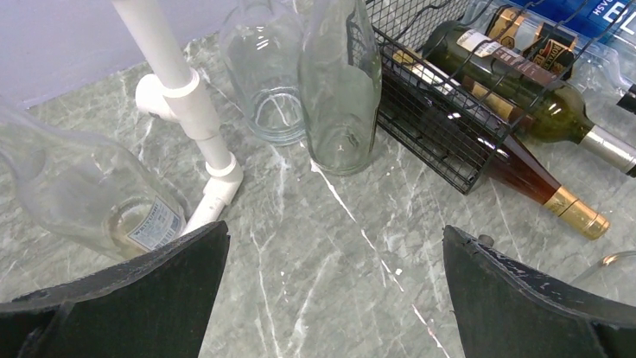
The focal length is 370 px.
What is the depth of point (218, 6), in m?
0.545
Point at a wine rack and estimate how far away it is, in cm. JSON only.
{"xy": [418, 3], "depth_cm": 60.1}
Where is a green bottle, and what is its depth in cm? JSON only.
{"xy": [514, 86], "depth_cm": 43.8}
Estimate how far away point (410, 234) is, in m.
0.432
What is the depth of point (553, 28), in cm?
46.7
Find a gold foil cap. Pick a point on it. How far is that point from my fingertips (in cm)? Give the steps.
Where the fingertips would meet: pixel (334, 233), depth ≈ 14.9 cm
Gold foil cap: pixel (586, 220), depth ≈ 39.1 cm
Ahead = object depth − fingertip depth = 39.1 − 14.9 = 24.2 cm
Right of the fingertips ≈ 25.6 cm
Down from the fingertips ≈ 1.6 cm
Total distance = √(ahead² + right² + down²) = √(24.2² + 25.6² + 1.6²) = 35.3 cm
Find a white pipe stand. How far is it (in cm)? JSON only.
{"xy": [171, 95], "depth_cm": 29.5}
